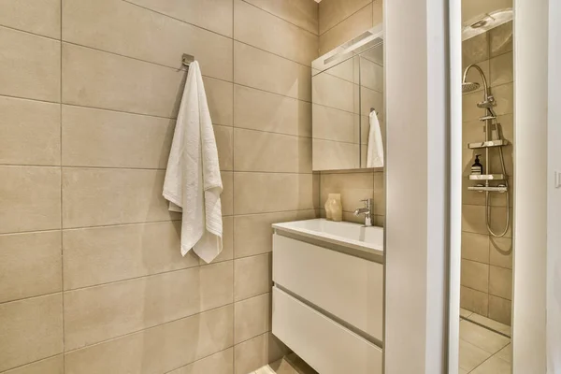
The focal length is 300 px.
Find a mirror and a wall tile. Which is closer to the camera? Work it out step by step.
Mirror: pixel (349, 104), depth ≈ 156.5 cm
Wall tile: pixel (143, 302), depth ≈ 125.9 cm
Comparison: 125.9 < 156.5
Closer to the camera: wall tile
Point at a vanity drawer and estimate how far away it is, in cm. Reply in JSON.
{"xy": [332, 281], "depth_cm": 117.2}
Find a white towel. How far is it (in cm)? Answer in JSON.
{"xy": [196, 173], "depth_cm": 127.6}
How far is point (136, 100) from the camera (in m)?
1.23
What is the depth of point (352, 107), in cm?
154.6
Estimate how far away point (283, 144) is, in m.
1.66
